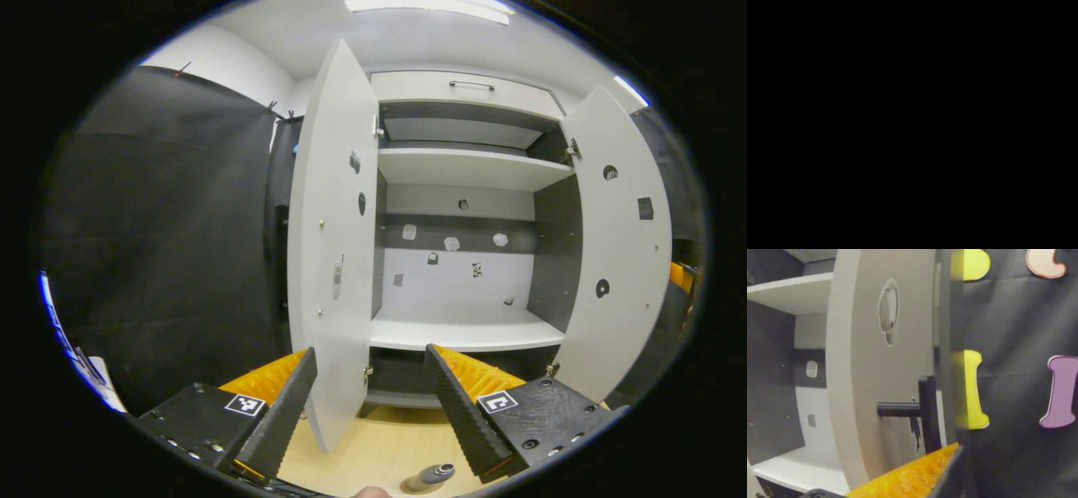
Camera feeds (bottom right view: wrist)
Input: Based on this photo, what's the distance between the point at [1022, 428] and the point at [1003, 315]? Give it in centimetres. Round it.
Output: 45
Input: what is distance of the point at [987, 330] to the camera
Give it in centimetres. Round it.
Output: 83
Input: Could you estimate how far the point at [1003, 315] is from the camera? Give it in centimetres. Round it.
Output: 81
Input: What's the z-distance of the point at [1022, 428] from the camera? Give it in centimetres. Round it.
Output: 83
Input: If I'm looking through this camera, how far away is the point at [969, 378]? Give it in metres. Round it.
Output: 0.85
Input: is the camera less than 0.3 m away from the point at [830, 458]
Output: No.
